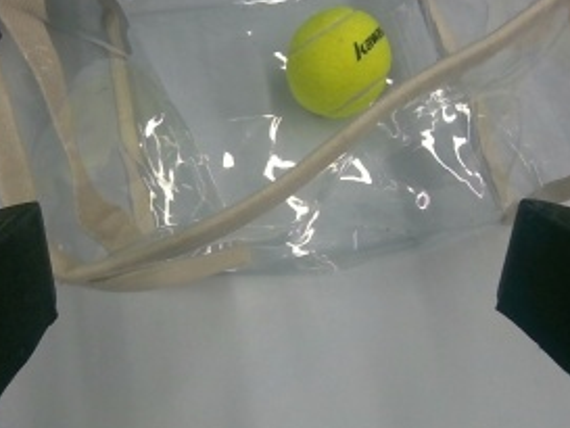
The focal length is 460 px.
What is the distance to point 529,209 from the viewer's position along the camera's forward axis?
87 mm

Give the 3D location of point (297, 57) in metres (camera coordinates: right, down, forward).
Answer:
(0.007, -0.098, 0.288)

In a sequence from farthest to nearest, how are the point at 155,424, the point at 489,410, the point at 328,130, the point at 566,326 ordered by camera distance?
1. the point at 328,130
2. the point at 489,410
3. the point at 155,424
4. the point at 566,326

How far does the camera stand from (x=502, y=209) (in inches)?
12.55

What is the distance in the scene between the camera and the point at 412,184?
0.32m

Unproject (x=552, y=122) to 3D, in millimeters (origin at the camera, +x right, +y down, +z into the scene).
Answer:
(192, -66, 347)

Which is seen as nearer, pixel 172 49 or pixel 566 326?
pixel 566 326

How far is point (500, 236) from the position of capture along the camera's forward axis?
0.32 metres

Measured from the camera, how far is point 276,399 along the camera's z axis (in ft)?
0.87

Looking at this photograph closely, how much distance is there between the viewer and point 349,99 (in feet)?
0.96

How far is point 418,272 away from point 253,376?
12.5 centimetres

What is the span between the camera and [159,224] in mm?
282

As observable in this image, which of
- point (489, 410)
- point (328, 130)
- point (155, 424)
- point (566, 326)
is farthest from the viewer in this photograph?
point (328, 130)

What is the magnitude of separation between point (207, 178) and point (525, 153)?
0.727 ft

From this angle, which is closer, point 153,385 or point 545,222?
point 545,222

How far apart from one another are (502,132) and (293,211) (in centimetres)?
16.0

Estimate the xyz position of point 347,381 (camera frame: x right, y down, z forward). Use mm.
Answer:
(37, 101, 274)

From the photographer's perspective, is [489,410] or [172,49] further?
[172,49]

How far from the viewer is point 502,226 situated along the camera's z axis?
1.044 feet

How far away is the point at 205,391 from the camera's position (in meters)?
0.26

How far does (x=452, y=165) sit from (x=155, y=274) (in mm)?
232

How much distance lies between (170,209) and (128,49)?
0.13 m

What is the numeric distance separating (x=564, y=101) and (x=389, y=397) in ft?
0.83
